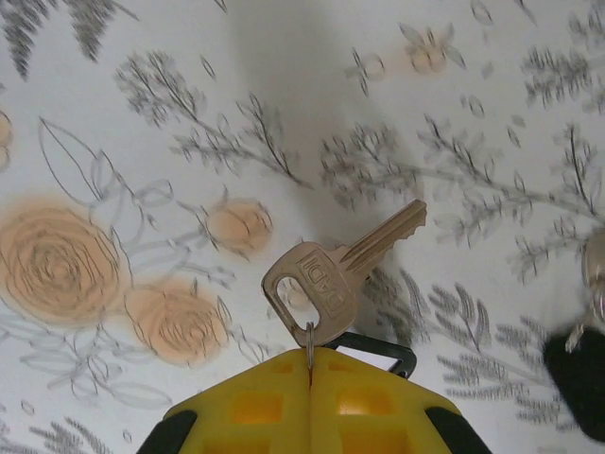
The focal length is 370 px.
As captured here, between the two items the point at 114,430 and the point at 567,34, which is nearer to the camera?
the point at 567,34

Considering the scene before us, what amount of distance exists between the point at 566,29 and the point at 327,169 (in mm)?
72

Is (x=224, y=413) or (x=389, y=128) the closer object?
(x=224, y=413)

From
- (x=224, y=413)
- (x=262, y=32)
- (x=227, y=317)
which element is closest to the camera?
(x=224, y=413)

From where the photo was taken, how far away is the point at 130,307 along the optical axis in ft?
0.379

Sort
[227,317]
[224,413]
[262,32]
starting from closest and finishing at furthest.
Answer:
[224,413] → [262,32] → [227,317]

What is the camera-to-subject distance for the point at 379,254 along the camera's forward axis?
0.338 ft

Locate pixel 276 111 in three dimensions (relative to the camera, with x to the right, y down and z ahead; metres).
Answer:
(-0.008, -0.031, 0.101)

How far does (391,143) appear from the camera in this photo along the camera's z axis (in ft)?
0.339

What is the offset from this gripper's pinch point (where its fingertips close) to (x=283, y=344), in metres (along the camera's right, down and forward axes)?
(-0.008, 0.003, 0.027)

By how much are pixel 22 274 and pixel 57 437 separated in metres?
0.062

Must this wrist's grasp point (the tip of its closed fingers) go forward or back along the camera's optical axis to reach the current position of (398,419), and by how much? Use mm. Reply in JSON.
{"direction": "back", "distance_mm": 33}

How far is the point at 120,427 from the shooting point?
0.419 feet

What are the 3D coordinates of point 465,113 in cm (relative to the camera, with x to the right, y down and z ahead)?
(4.4, -3.1, 10.1)

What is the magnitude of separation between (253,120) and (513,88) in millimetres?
72

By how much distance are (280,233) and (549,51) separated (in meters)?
0.088

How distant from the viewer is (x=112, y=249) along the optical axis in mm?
110

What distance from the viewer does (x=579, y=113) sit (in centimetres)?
10.2

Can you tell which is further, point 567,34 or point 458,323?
point 458,323

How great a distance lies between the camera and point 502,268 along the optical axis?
0.114m

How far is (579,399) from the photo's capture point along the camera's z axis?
12.1cm

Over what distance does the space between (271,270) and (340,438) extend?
0.159 ft

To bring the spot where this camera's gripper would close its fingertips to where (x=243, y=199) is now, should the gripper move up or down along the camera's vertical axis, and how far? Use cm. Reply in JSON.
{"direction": "up", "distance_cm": 4.4}

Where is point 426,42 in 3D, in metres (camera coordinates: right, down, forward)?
(0.032, -0.049, 0.096)

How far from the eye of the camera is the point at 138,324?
0.117 metres

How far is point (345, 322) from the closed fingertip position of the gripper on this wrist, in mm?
15

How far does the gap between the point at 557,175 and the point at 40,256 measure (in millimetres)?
156
